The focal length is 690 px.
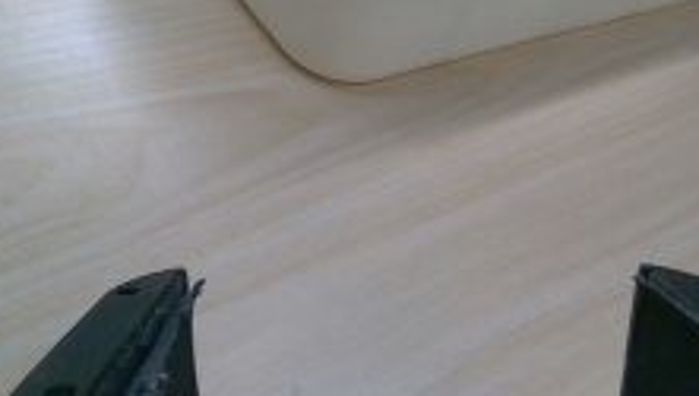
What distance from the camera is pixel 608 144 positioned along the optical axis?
0.265 m

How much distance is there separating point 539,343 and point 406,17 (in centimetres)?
11.0

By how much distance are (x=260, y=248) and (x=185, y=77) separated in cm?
7.1

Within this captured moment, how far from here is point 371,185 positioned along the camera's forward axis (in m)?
0.220

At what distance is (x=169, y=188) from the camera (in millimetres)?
199

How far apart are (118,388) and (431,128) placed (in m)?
0.186

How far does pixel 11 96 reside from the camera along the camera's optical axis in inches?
8.17

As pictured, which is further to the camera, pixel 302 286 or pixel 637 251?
pixel 637 251

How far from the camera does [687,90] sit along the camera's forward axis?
1.000ft

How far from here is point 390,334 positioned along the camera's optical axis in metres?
0.185

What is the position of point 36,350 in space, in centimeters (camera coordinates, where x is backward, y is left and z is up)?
(-15.8, 7.4, -3.6)

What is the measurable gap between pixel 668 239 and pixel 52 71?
0.692 feet

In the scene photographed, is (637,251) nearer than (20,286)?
No

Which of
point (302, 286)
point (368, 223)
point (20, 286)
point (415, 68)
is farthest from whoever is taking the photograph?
point (415, 68)

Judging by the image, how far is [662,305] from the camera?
0.090m

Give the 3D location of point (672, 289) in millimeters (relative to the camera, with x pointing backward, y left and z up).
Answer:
(-90, -43, -12)

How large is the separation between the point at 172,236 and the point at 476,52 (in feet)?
0.463

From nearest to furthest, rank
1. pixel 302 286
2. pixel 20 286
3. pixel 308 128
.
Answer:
1. pixel 20 286
2. pixel 302 286
3. pixel 308 128

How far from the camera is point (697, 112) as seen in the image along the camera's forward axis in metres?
0.295

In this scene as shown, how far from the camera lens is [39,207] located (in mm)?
184

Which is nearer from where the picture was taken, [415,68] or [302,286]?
[302,286]

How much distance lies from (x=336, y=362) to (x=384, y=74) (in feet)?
0.365

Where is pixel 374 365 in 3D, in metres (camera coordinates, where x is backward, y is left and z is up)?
(-0.177, -0.007, -0.044)
